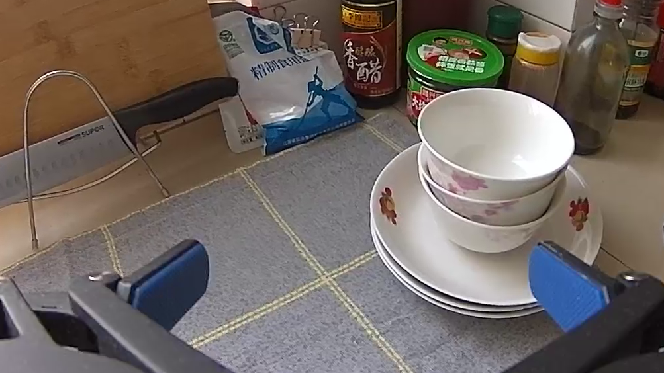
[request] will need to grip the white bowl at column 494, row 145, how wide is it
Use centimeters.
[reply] 10.8 cm.
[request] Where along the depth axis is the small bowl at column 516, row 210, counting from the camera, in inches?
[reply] 12.4 in.
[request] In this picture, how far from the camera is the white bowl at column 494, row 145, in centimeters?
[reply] 37.6 cm.
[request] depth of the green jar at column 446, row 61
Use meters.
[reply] 0.497 m.
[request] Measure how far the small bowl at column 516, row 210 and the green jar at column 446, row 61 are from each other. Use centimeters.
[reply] 21.9 cm.
